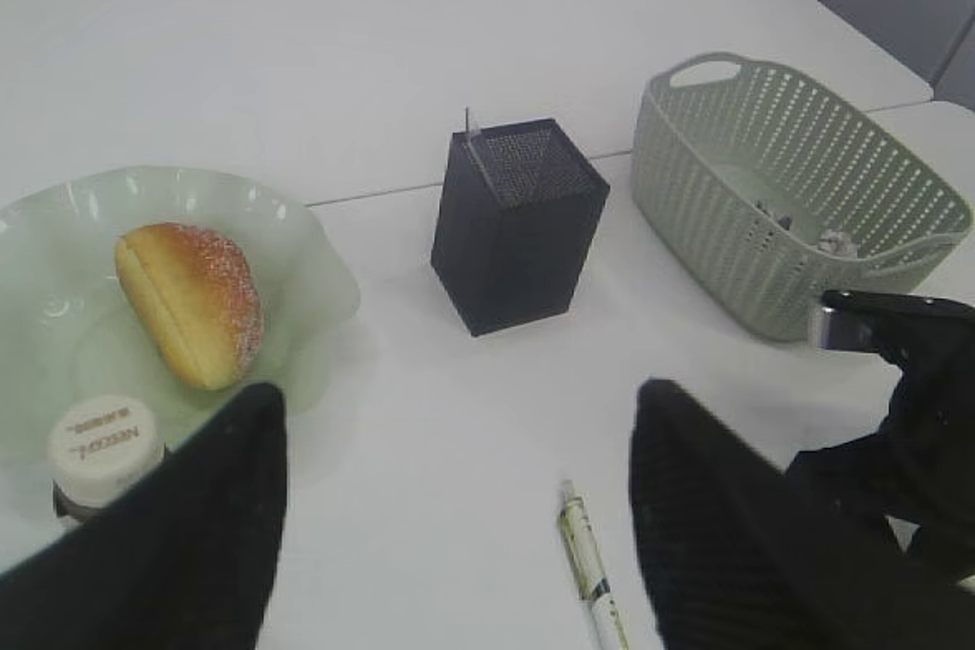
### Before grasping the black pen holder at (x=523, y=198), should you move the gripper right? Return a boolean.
True

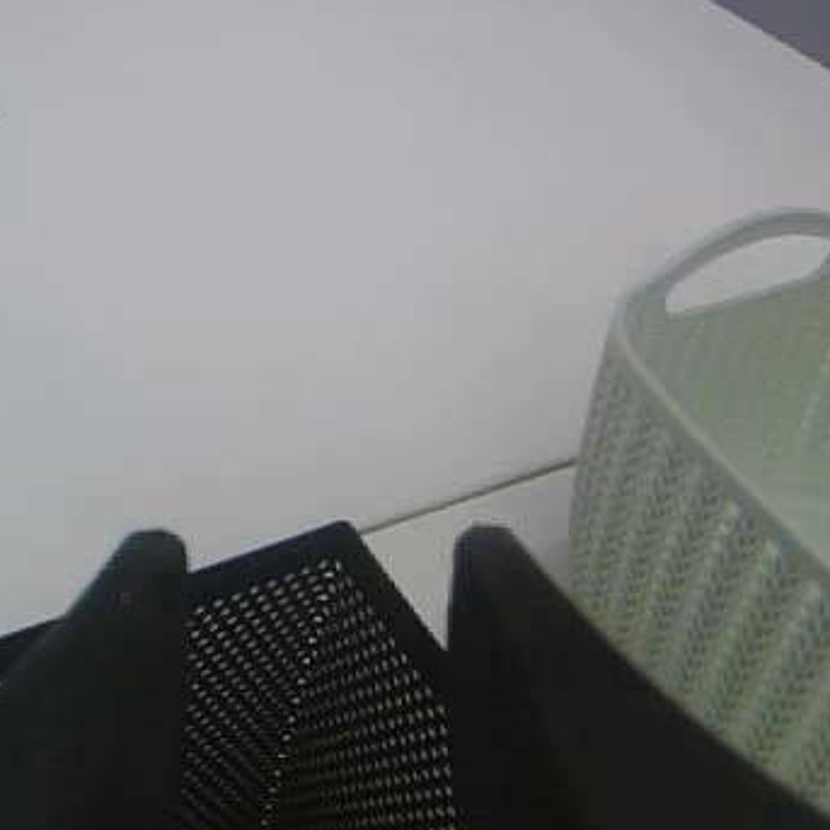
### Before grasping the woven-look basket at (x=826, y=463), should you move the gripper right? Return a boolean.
True

